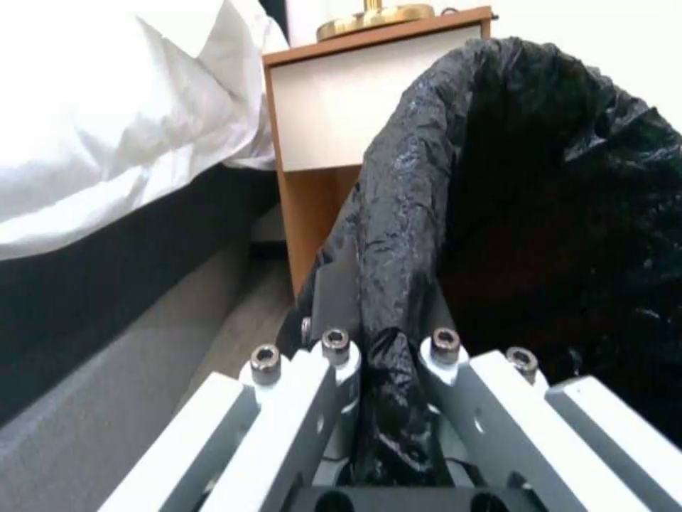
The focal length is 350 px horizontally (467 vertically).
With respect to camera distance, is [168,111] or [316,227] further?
[316,227]

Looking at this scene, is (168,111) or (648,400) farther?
(168,111)

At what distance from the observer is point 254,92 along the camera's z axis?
53.4 cm

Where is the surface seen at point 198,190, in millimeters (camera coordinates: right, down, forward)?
(-236, -82, 563)

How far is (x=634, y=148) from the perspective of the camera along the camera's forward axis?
17.9 cm

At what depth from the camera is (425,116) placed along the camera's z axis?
125 mm

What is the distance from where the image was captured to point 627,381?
199 mm

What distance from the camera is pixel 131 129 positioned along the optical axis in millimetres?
389

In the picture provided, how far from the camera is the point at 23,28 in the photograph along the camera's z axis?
0.304 metres

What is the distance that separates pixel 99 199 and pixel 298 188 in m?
0.398

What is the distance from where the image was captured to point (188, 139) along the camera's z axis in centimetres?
47.4

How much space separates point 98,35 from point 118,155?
0.305ft

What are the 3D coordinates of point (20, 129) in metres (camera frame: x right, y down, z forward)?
(-0.276, -0.082, 0.294)

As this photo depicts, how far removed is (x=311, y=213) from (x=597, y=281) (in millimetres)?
630

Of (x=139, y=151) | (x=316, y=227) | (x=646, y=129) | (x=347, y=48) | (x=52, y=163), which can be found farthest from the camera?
(x=316, y=227)

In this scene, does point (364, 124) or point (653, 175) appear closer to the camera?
point (653, 175)

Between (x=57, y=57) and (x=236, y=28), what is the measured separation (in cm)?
20.4

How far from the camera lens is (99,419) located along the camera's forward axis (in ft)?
1.410

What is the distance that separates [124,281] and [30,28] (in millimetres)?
229

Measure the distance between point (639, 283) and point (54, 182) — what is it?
0.463 m

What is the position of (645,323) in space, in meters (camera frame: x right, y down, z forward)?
(0.175, 0.029, 0.197)

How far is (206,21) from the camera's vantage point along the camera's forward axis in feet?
1.233

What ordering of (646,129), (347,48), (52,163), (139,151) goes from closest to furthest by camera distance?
(646,129)
(52,163)
(139,151)
(347,48)
